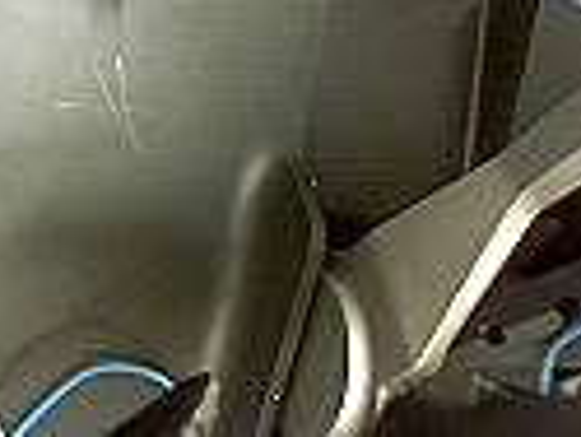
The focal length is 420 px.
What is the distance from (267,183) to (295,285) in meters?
0.066

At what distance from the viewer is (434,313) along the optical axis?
0.635 ft

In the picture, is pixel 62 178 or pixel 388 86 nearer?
pixel 62 178

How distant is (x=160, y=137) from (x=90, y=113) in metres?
0.038

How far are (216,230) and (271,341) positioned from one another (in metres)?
0.075

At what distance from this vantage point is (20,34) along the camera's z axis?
194 millimetres

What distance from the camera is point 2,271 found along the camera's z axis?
20.0 cm

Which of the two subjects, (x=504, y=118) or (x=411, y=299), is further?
(x=504, y=118)

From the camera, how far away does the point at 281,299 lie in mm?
243

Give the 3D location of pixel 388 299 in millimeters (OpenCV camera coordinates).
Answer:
(49, 41, 212)

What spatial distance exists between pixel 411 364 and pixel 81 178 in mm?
191

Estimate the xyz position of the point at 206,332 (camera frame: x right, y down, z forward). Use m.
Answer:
(-0.052, 0.071, 0.255)

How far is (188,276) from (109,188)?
6.9cm

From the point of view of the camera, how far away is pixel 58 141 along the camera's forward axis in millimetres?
207

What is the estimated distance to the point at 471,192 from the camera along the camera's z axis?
0.198 metres

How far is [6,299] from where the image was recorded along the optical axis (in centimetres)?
20.2

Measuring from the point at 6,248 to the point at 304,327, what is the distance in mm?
168

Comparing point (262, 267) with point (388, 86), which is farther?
point (388, 86)

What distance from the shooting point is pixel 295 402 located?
249mm

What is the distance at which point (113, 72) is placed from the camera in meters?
0.216

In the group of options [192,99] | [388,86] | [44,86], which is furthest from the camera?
[388,86]

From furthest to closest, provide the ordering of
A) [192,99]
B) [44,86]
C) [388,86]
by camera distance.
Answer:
[388,86] > [192,99] > [44,86]

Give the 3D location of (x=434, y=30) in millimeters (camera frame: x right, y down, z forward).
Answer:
(120, -158, 363)
